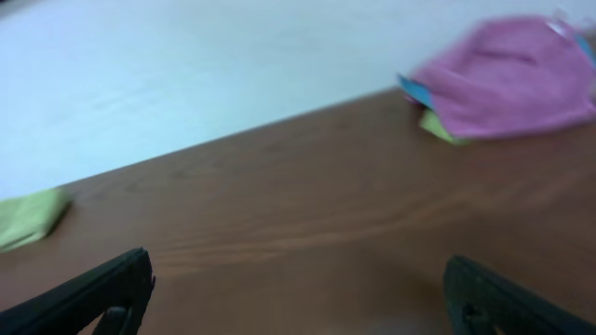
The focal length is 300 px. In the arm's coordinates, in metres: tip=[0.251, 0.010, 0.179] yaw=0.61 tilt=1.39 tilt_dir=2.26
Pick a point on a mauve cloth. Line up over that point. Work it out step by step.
Mauve cloth: at (507, 82)
Going straight down, the gripper lands: below the picture
Error right in the picture ≈ 0.224 m
Error up in the picture ≈ 0.310 m
Picture right, in the arm's axes = (cos(yaw), sin(yaw)) = (cos(0.61), sin(0.61)) = (0.820, 0.573)
Picture up, in the arm's axes = (-sin(yaw), cos(yaw)) = (-0.573, 0.820)
Move = error right * picture right + error up * picture up = 0.224 * (0.820, 0.573) + 0.310 * (-0.573, 0.820) = (0.006, 0.383) m
Goal = tip + move = (0.251, 0.010) + (0.006, 0.383) = (0.257, 0.393) m
Distance to move = sqrt(0.006^2 + 0.383^2) = 0.383 m
Lined up already (within 0.02 m)? 0.383 >= 0.02, so no
